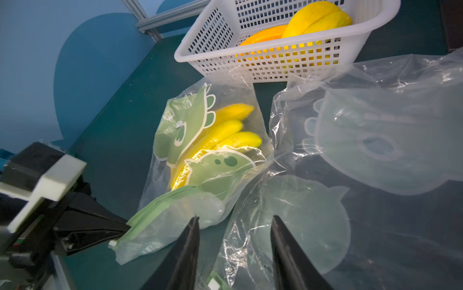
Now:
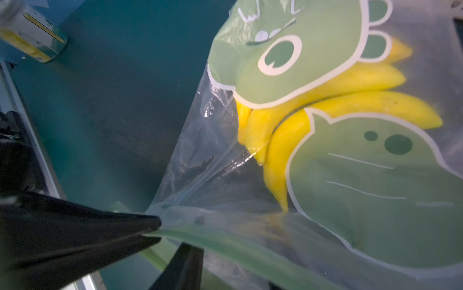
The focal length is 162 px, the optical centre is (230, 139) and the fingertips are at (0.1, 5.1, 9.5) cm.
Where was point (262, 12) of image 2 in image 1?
[176, 112]
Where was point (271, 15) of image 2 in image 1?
[181, 112]
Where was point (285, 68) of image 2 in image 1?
[182, 140]
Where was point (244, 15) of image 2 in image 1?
[166, 117]
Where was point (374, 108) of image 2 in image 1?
[218, 148]
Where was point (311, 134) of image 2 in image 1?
[191, 172]
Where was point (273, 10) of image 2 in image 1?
[181, 109]
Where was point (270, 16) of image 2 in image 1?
[181, 112]
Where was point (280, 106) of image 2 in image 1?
[178, 160]
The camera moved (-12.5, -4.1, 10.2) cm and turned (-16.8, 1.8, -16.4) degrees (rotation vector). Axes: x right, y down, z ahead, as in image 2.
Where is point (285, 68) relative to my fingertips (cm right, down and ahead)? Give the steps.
Same point in image 1: (182, 140)
Lens distortion: small
Without the rotation = (182, 140) rotated by (16.8, -1.8, 16.4) degrees = (182, 76)
Parallax in x = 182 - 285 = -103 px
Pixels from centre = 182 - 230 = -48 px
Depth = (focal length * move right - pixels from centre * move ahead) / parallax = (162 * (-12.5) - (-48) * 10.2) / (-103) = (-2025 - (-489.6)) / (-103) = -1535.4 / (-103) = 14.9 cm
Right of the camera ≈ 5.1 cm
Down from the camera ≈ -6.0 cm
From the fingertips = (right, down, depth) - fingertips = (5.1, -6.0, 14.9) - (0.1, 5.1, 9.5) = (5.0, -11.1, 5.4) cm
Is that point where the fingertips would close? no
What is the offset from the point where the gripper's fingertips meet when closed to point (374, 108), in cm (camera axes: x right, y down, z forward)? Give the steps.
Same point in image 1: (218, 148)
Lens distortion: small
Without the rotation = (218, 148) rotated by (16.8, -1.8, 16.4) degrees = (217, 96)
Parallax in x = 217 - 374 = -157 px
Pixels from centre = 217 - 230 = -13 px
Depth = (focal length * move right - pixels from centre * move ahead) / parallax = (162 * (-12.5) - (-13) * 10.2) / (-157) = (-2025 - (-132.6)) / (-157) = -1892.4 / (-157) = 12.1 cm
Right of the camera ≈ 10.8 cm
Down from the camera ≈ -2.1 cm
From the fingertips = (right, down, depth) - fingertips = (10.8, -2.1, 12.1) - (0.1, 5.1, 9.5) = (10.7, -7.2, 2.6) cm
Is that point where the fingertips would close? no
